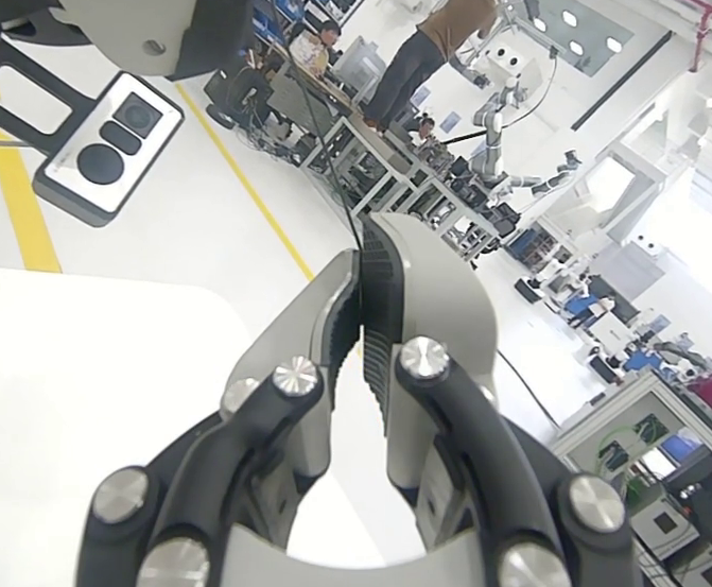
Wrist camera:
Prompt: At what distance from the camera does the surface at <52, 424> appear?
Response: 1.3 ft

Prompt: At what distance from the camera does the surface at <455, 47> appear?
Response: 11.7 ft

Prompt: At what distance from the camera does the surface at <316, 525> appear?
Response: 1.7 ft

